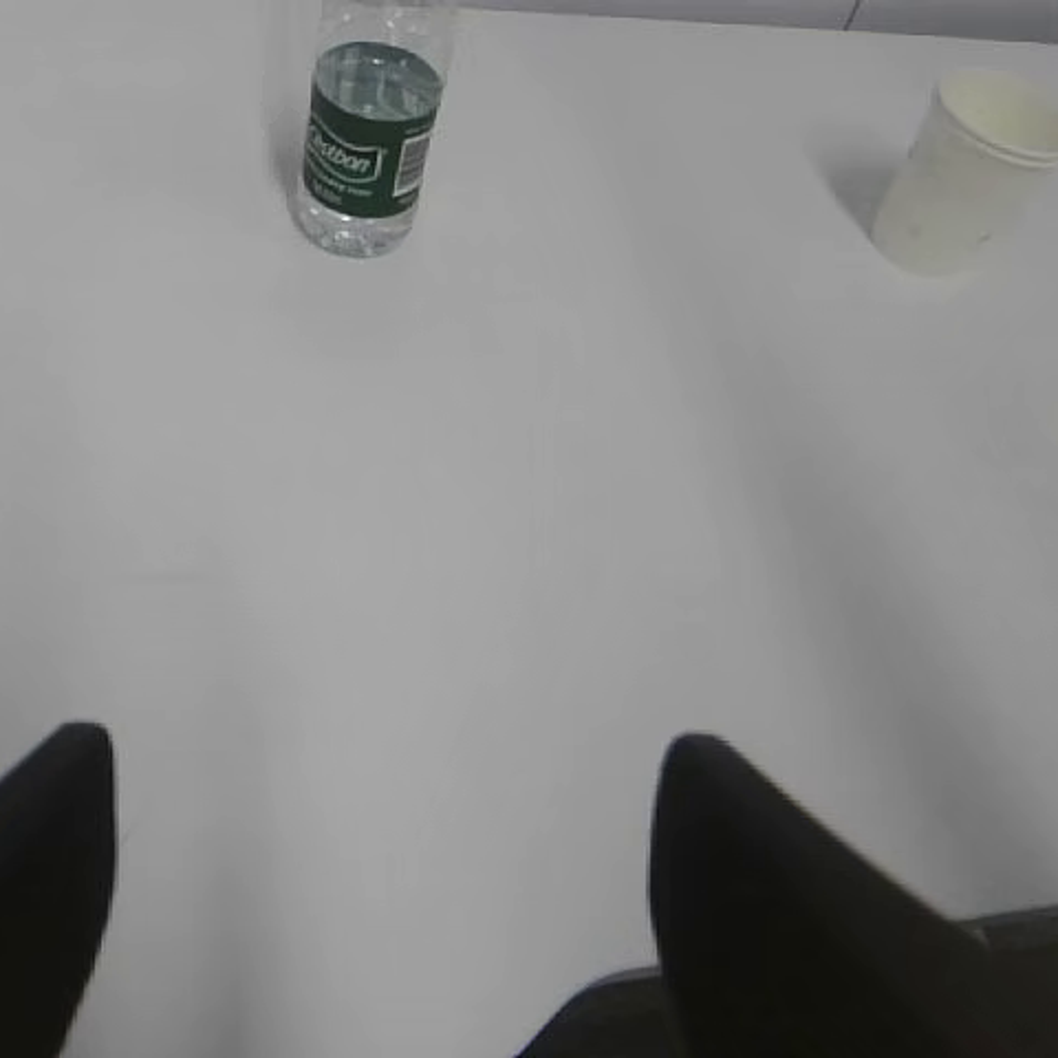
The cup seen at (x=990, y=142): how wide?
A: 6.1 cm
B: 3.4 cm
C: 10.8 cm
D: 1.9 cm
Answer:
A
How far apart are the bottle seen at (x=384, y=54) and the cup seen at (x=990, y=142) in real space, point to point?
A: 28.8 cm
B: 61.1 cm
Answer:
A
